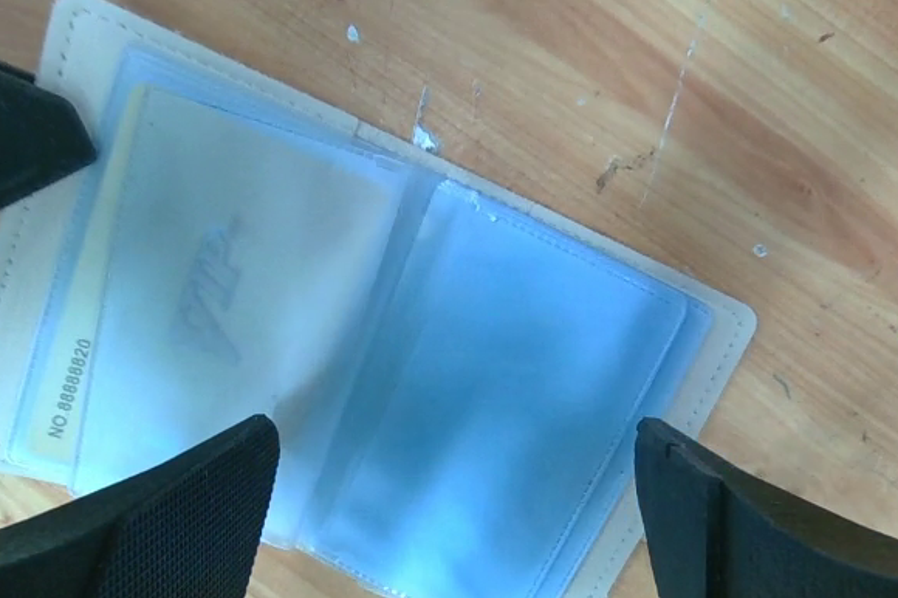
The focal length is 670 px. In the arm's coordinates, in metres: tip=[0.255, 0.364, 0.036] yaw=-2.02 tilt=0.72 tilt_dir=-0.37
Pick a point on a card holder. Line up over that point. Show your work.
Card holder: at (288, 274)
Where the gripper would land: (460, 422)
Error right in the picture ≈ -0.039 m
Error up in the picture ≈ 0.035 m
Picture right, in the arm's axes = (cos(yaw), sin(yaw)) = (cos(-2.02), sin(-2.02)) = (-0.434, -0.901)
Picture up, in the arm's axes = (-sin(yaw), cos(yaw)) = (0.901, -0.434)
Move = error right × picture right + error up × picture up = -0.039 × (-0.434, -0.901) + 0.035 × (0.901, -0.434) = (0.048, 0.020) m
Goal = tip + move = (0.255, 0.364) + (0.048, 0.020) = (0.303, 0.384) m
Distance to move = √(0.048² + 0.020²) = 0.052 m
Lined up before the move (within 0.02 m)? 0.052 ≥ 0.02, so no
